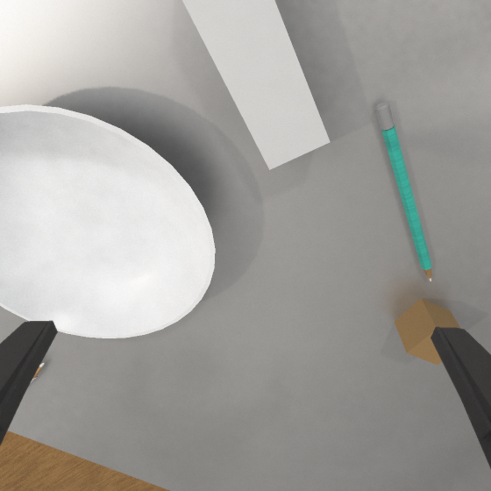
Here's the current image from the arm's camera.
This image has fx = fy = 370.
tool tip to the block at x=261, y=74, distance please -> 124 mm.
Where's the point at x=181, y=370 relative to the claw, left or right? -> Left.
Is the pencil at x=403, y=184 on the left or right of the gripper as seen in the photo? -> Right.
How far sideways must you move the gripper to be aligned with the block at x=422, y=328? -> Right by 136 mm.
